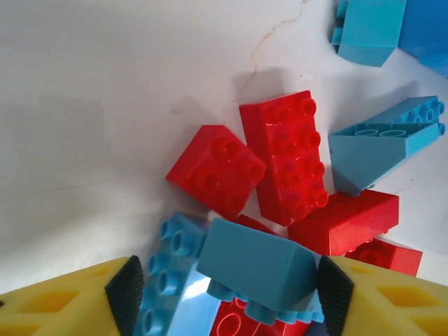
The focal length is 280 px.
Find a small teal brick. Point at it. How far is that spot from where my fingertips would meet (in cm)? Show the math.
Where the fingertips would meet: pixel (229, 270), depth ≈ 9.4 cm
Small teal brick: pixel (262, 266), depth ≈ 8.5 cm
Ahead = object depth - fingertip depth = 8.5 - 9.4 = -0.9 cm
Right of the fingertips ≈ 1.0 cm
Down from the fingertips ≈ -0.4 cm
Straight-line distance = √(ahead² + right² + down²) = √((-0.9)² + 1.0² + (-0.4)²) = 1.4 cm
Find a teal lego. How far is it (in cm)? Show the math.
Pixel: (366, 40)
Edges: (342, 25), (399, 35)
Apparent size = √((399 - 342)² + (35 - 25)²) = 58 px
True size ≈ 2.9 cm
Distance from the camera = focal length × true size / apparent size = 280 × 2.9 / 58 = 14.0 cm
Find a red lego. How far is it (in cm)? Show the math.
Pixel: (218, 171)
Edges: (187, 147), (252, 190)
Apparent size = √((252 - 187)² + (190 - 147)²) = 78 px
True size ≈ 3.5 cm
Distance from the camera = focal length × true size / apparent size = 280 × 3.5 / 78 = 12.6 cm
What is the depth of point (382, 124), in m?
0.175
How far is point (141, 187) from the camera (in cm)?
12.0
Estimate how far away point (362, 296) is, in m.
0.064
